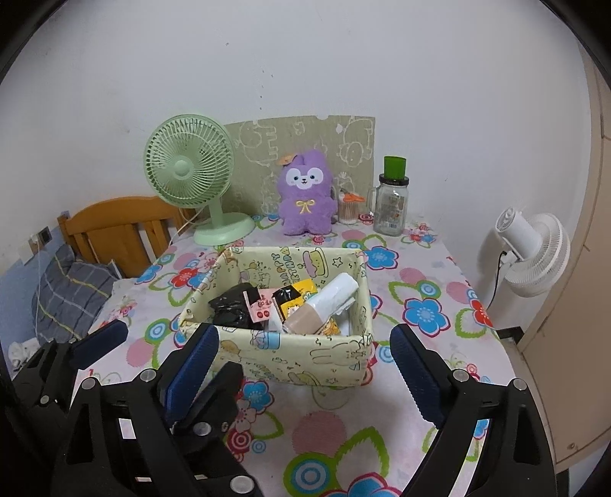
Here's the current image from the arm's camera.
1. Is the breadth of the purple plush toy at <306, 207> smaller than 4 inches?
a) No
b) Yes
a) No
